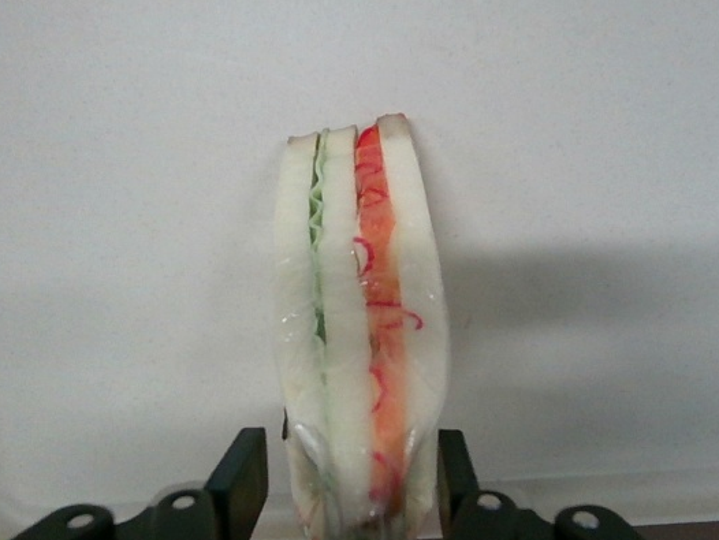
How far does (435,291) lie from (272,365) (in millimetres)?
97

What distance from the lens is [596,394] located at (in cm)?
21.5

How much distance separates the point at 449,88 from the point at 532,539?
15.4 centimetres

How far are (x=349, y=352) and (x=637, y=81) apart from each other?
147 mm

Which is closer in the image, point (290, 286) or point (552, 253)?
point (290, 286)

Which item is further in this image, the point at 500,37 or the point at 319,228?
the point at 500,37

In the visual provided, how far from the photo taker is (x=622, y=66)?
0.625 feet

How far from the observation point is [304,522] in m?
0.139

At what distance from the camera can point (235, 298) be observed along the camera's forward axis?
0.727 feet

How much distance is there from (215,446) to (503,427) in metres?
0.126

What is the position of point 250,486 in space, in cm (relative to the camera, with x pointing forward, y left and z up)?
(14.0, 2.8, -5.7)

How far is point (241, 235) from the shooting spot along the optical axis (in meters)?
0.216

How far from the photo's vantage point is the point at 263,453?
0.507 feet

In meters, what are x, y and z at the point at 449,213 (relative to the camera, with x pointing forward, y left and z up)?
(0.207, -0.035, 0.022)

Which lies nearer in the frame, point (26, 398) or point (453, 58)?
point (453, 58)

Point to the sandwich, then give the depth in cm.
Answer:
(358, 345), 15.1 cm

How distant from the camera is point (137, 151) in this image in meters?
0.213

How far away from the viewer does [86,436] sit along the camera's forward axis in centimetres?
24.1
